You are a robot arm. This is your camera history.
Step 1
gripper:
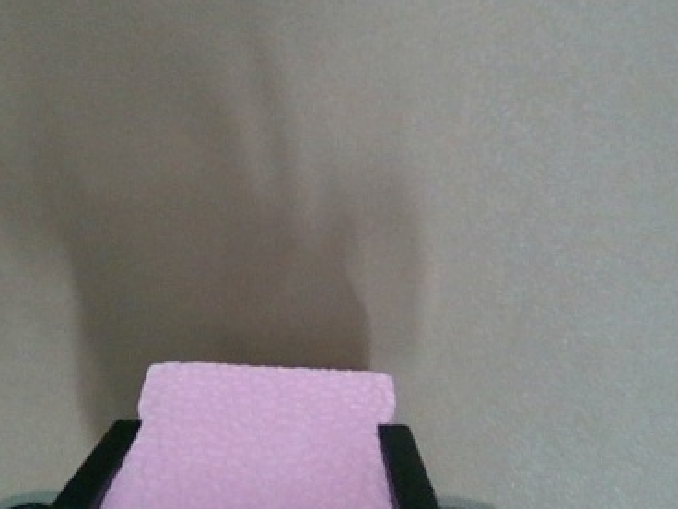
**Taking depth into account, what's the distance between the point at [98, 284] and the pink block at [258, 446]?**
7.2 centimetres

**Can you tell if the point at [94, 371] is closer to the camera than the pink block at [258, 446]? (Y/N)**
N

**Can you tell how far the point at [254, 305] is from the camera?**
18.8 centimetres

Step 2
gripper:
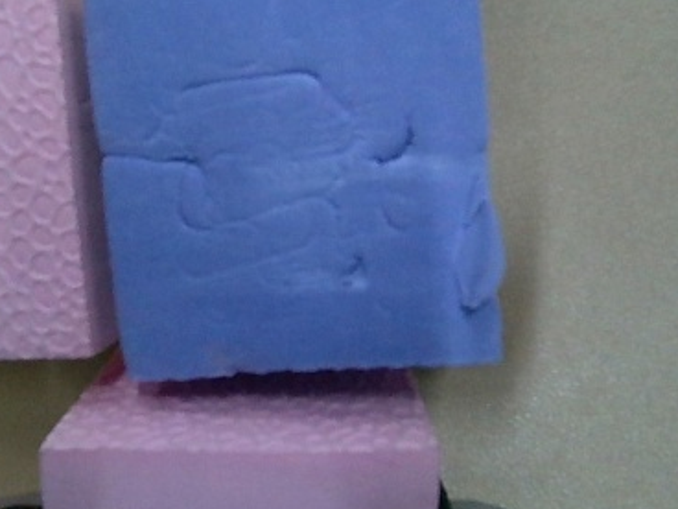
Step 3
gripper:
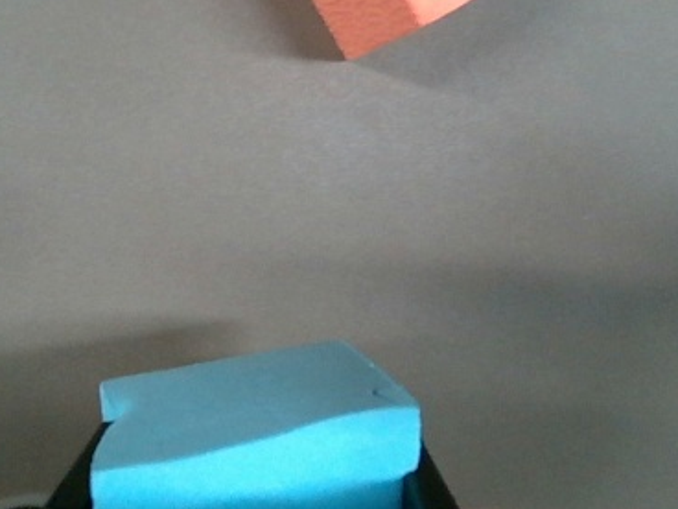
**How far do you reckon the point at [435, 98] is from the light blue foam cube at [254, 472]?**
15.5 centimetres

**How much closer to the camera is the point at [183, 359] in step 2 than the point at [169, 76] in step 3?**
10.5 centimetres

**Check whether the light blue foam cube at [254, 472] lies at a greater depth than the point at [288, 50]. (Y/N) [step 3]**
N

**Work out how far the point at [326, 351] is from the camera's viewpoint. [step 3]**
17.5 centimetres

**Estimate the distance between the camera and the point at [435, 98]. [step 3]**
24.4 centimetres

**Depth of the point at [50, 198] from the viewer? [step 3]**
21.1 centimetres

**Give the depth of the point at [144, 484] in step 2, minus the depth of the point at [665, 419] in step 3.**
-17.9 centimetres

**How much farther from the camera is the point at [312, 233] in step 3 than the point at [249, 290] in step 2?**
12.8 centimetres

